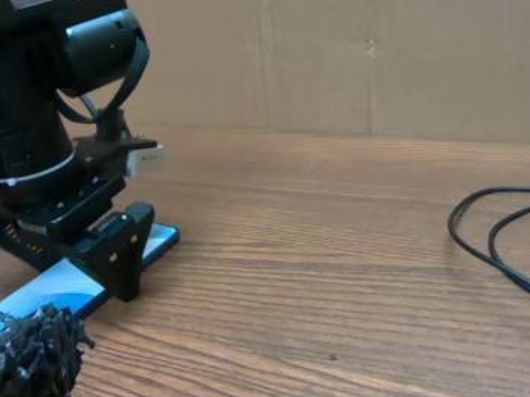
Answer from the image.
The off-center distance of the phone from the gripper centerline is 8.2 inches left.
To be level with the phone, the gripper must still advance 9.3 inches.
